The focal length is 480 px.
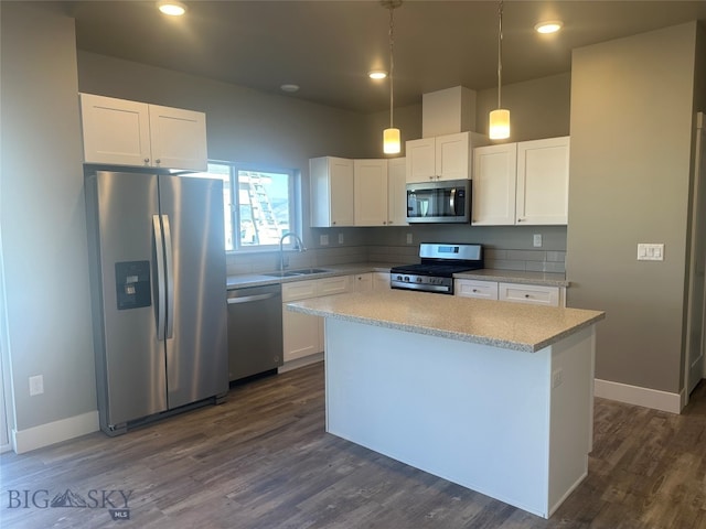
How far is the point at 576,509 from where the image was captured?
231 centimetres

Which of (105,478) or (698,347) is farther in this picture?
(698,347)

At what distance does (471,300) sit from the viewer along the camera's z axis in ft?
9.88

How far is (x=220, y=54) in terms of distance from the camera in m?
3.69

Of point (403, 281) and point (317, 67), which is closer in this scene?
point (317, 67)

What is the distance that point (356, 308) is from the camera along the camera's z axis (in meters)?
2.73

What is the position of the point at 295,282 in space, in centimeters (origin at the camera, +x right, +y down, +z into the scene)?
(-54, 17, 446)

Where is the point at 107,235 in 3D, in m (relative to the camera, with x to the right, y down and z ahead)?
(-1.56, -0.19, 3.05)

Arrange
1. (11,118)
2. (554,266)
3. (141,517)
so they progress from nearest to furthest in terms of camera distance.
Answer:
1. (141,517)
2. (11,118)
3. (554,266)

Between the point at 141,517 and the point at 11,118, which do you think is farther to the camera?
the point at 11,118

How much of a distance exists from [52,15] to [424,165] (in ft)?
10.7

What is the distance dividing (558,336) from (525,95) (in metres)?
3.26

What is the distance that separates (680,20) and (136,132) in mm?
3744

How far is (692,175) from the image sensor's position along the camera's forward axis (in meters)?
3.34

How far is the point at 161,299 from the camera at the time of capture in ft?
10.7

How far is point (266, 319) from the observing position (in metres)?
4.23

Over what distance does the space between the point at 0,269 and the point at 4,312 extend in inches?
10.3

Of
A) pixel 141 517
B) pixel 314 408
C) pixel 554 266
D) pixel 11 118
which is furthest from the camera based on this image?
pixel 554 266

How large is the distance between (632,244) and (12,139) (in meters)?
4.20

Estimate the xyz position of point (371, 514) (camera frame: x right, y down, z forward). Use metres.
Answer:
(0.09, 1.20, 2.30)

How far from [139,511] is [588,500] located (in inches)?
87.3

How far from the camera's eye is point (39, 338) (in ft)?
9.85

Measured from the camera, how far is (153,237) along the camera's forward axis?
10.6 feet
